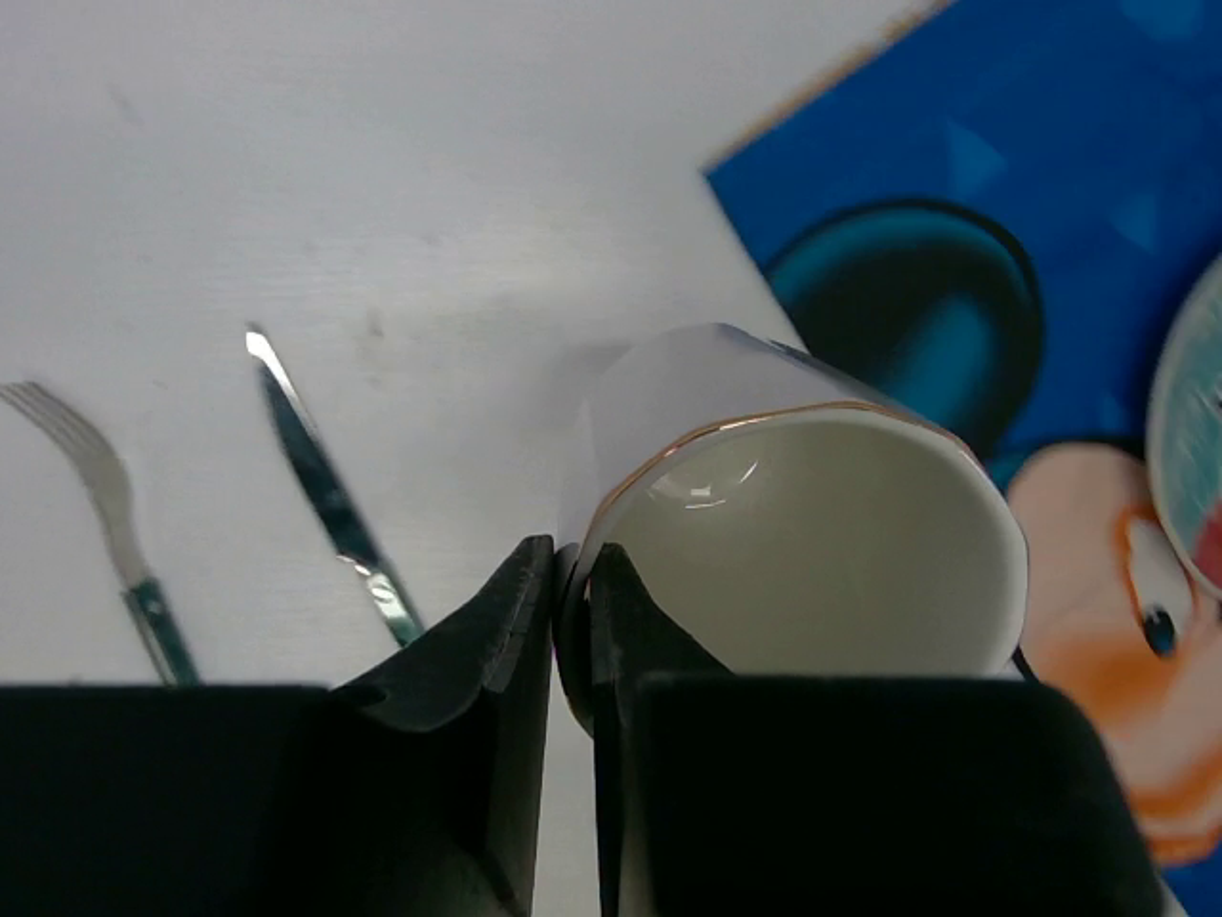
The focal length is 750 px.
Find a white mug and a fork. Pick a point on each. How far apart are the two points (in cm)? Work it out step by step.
White mug: pixel (808, 526), depth: about 19.2 cm
Fork: pixel (96, 459), depth: about 32.3 cm
Difference in the image plane: about 27.6 cm
Depth difference = 32.3 - 19.2 = 13.1 cm
Total distance = sqrt(difference in the image plane^2 + depth difference^2) = sqrt(27.6^2 + 13.1^2) = 30.6 cm
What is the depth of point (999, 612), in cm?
14.6
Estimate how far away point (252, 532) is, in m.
0.34
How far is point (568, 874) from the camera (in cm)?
38.7
